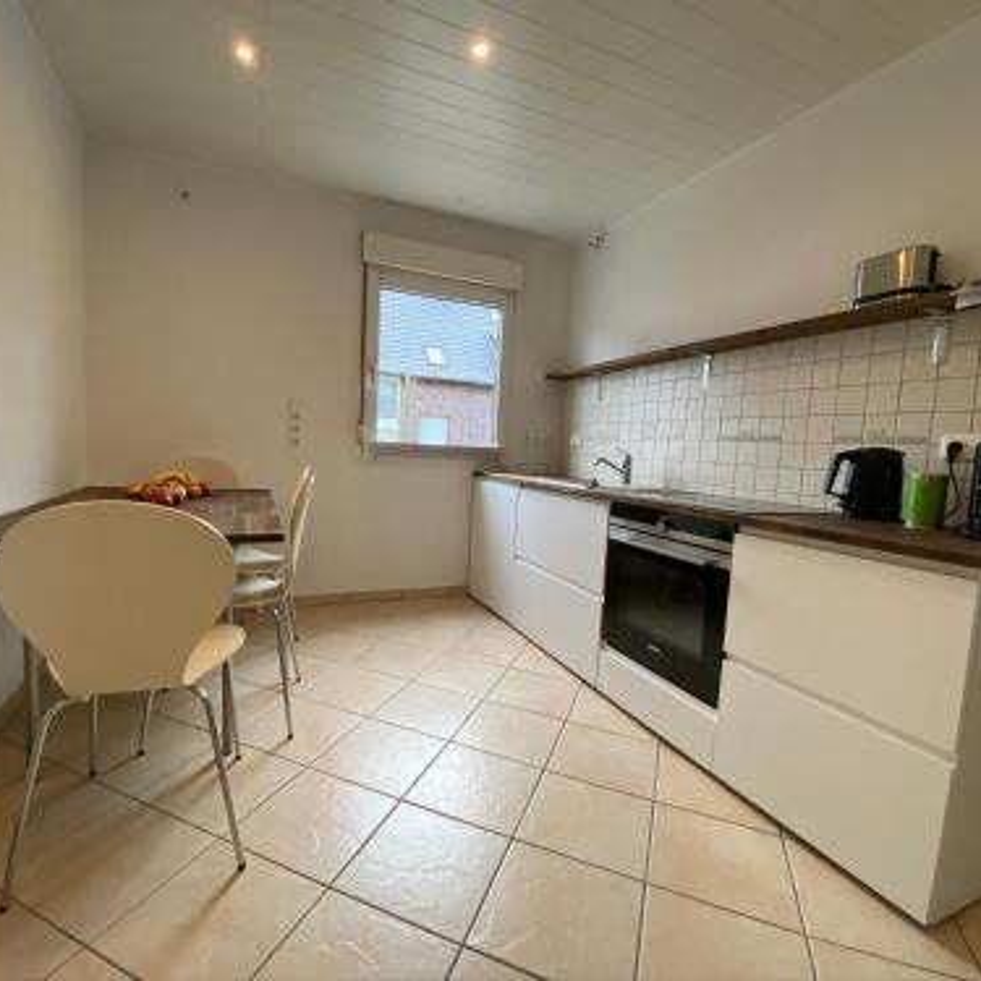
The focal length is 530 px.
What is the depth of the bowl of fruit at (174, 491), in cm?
205.6
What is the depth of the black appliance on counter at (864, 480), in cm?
164.7
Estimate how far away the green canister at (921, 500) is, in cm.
150.7
